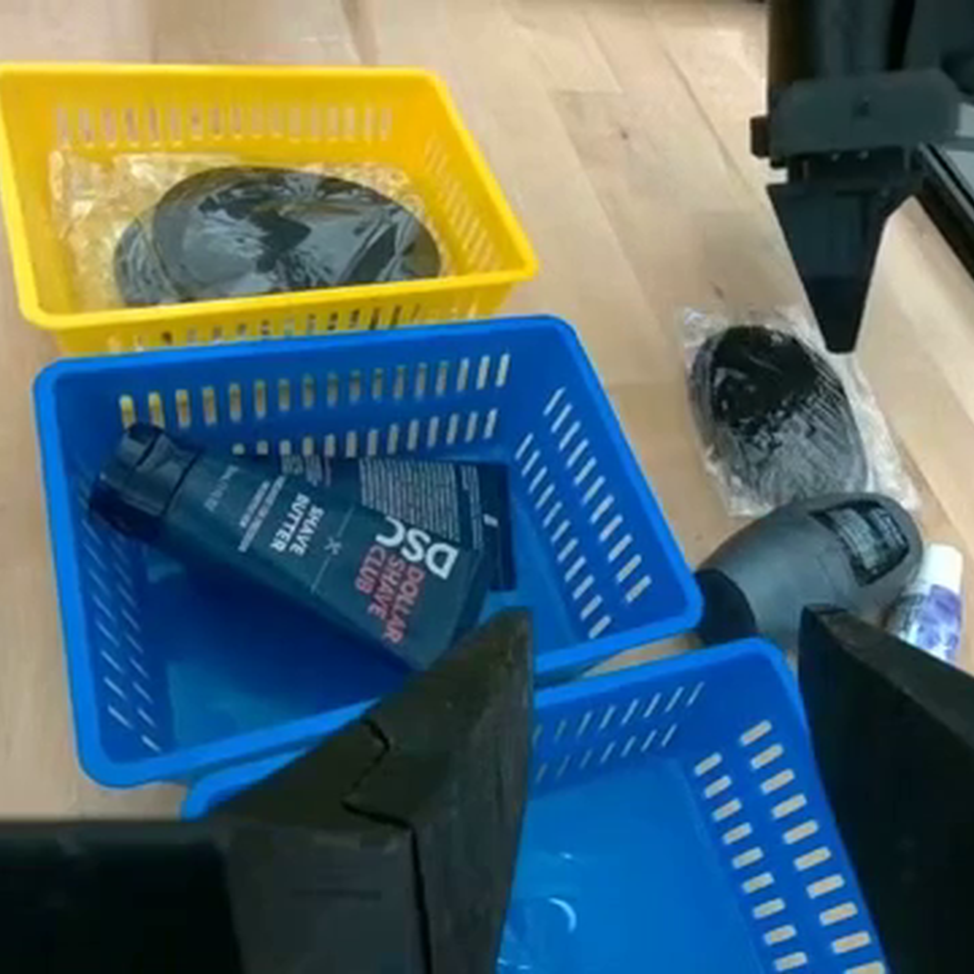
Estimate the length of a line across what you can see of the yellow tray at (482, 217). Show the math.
True span ≈ 15.0 cm
Edge pixels: (5, 212), (490, 175)
Span in the image = √((490 − 5)² + (212 − 175)²) = 486 px
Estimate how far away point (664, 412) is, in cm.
35.5
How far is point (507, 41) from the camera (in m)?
0.469
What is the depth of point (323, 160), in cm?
34.2
